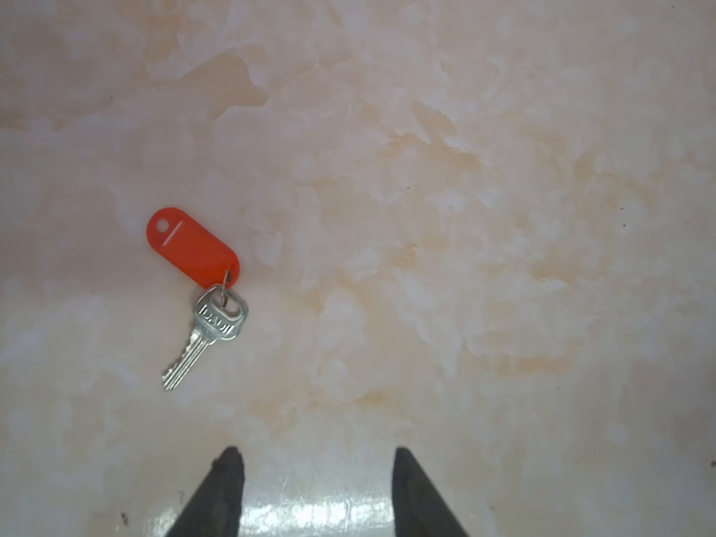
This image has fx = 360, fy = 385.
In the camera view, which side of the red-tagged key at pixel (204,333), right or left, faces away from the gripper?
Answer:
Left
Which side should I shove the red tag at pixel (193,247) from, left or right, so it slides out of the frame across the closer side edge?
Answer:
Right
